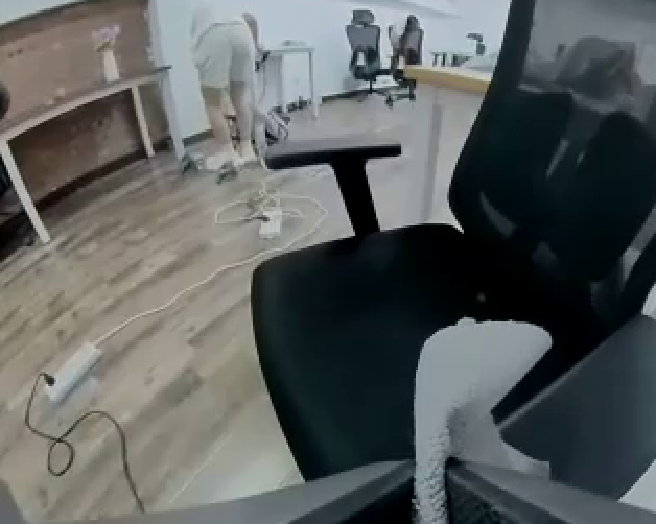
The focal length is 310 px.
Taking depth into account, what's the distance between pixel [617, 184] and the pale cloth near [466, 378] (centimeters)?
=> around 40.9 centimetres
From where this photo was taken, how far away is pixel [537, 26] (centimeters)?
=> around 40.1 centimetres
